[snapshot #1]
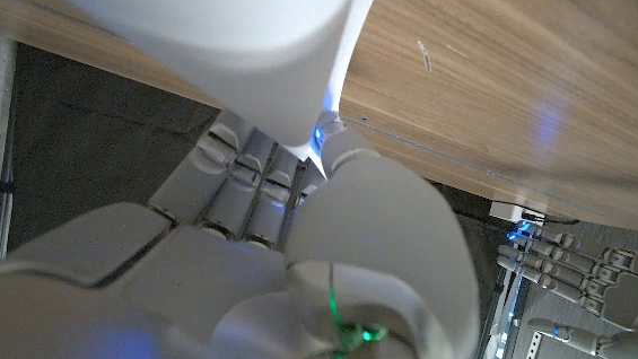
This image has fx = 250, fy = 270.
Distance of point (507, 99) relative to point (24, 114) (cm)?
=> Around 88.3cm.
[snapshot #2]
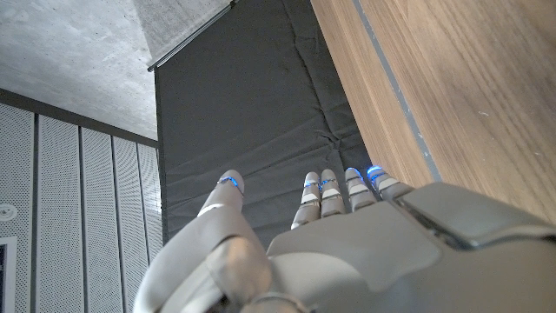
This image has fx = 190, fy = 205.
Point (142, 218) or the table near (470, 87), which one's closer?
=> The table near (470, 87).
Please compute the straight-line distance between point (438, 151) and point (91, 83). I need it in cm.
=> Around 159.5cm.
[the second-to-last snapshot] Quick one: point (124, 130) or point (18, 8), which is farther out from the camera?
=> Point (124, 130).
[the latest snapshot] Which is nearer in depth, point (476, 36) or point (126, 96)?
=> Point (476, 36).
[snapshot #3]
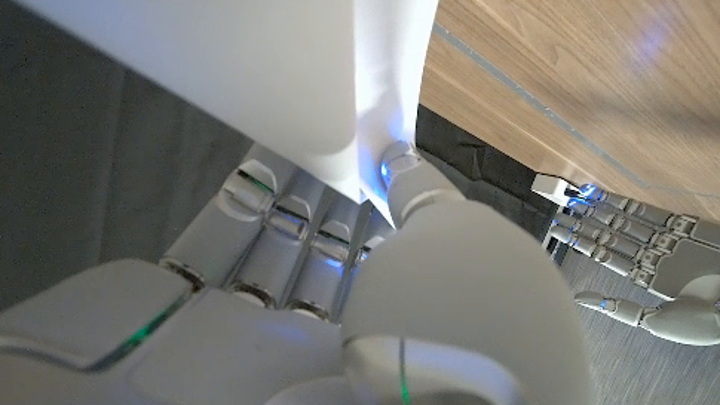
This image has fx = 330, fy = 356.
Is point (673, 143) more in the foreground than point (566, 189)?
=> Yes.
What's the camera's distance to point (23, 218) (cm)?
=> Around 57.7cm.
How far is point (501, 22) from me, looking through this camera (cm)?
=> Around 32.0cm.
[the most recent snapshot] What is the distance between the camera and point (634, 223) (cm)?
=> Around 39.4cm.
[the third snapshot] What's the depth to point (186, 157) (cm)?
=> Around 63.9cm.
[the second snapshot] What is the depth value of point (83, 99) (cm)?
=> Around 118.9cm.
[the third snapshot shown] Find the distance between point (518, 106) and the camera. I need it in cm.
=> Around 49.0cm.
